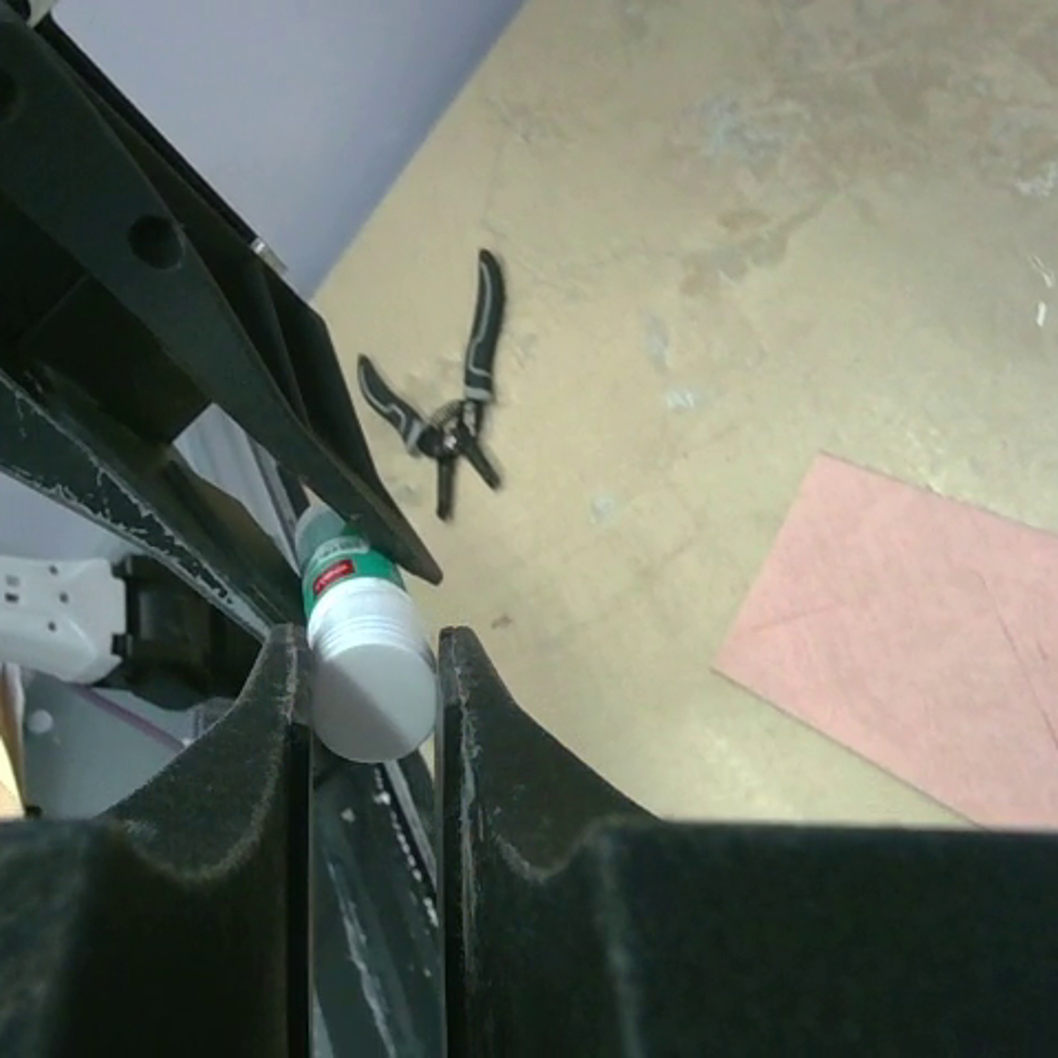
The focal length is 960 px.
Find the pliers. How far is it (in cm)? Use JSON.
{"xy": [441, 439], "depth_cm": 61.0}
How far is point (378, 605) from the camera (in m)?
0.15
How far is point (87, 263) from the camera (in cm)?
16.3
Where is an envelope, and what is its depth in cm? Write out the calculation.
Pixel: (995, 655)
Opposite edges: (911, 782), (1037, 530)
Apparent size = √((1037 - 911)² + (782 - 530)²) = 282 px
True size ≈ 10.9 cm
Distance = focal length × true size / apparent size = 960 × 10.9 / 282 = 37.1 cm
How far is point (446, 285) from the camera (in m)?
0.65
